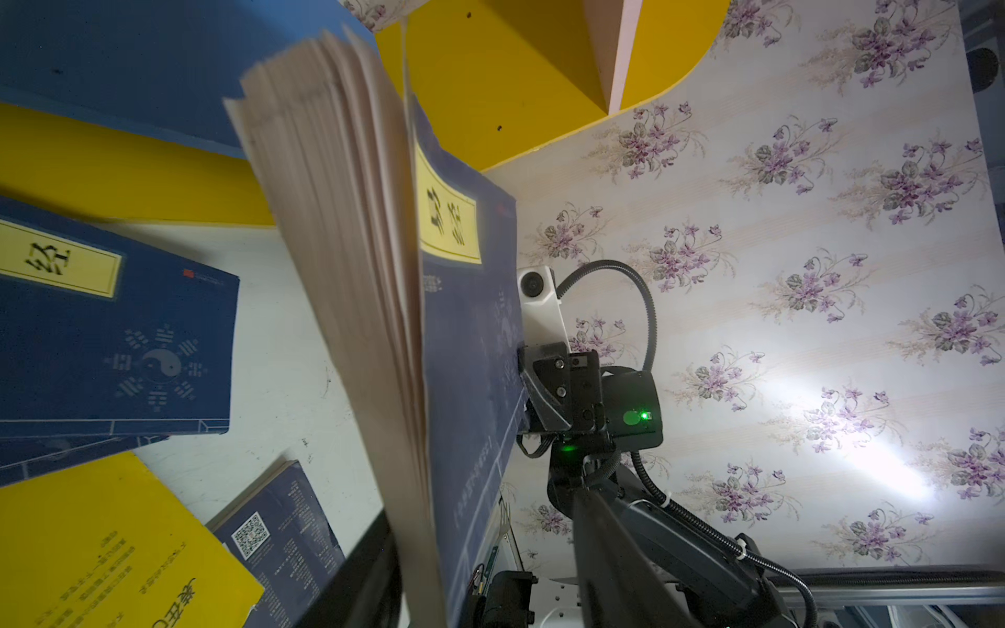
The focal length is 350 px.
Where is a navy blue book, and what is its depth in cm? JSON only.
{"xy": [116, 317], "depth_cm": 24.2}
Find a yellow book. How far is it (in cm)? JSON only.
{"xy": [110, 557], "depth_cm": 21.5}
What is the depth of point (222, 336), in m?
0.302
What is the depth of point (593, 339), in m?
0.734
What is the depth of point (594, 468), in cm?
36.5
